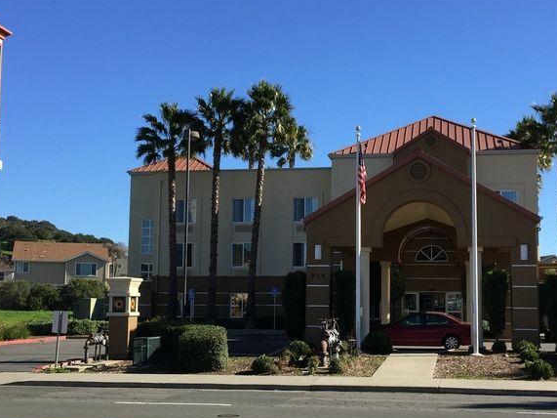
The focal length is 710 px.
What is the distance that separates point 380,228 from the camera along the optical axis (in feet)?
85.3

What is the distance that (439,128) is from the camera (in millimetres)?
42693

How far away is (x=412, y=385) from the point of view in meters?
15.9

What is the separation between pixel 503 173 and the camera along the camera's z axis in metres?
40.0

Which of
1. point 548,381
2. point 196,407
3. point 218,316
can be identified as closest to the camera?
point 196,407

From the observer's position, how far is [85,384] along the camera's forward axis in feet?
56.7

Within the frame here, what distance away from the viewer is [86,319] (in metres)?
38.5

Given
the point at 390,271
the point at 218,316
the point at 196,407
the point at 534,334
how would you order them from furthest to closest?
the point at 218,316 > the point at 390,271 > the point at 534,334 > the point at 196,407

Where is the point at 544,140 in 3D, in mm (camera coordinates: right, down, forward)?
(15744, -4061, 41526)

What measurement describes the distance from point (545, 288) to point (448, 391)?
11.0m

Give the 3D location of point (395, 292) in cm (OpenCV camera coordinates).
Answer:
(667, 475, 4004)

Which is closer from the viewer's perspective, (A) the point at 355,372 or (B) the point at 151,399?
(B) the point at 151,399

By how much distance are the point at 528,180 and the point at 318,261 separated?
19105mm

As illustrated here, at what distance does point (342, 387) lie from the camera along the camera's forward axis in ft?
52.5

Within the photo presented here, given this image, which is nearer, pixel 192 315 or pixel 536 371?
pixel 536 371

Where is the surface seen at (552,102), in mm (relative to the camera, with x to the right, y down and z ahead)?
(16194, -6303, 41555)

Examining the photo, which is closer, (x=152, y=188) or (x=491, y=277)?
(x=491, y=277)

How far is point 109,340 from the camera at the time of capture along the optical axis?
2278 centimetres

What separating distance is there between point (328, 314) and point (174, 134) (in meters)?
21.8

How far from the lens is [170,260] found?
46.3 m

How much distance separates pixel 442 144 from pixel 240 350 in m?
18.6

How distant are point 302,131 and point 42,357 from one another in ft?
83.6

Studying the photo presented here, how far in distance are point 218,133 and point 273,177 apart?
22.7 ft
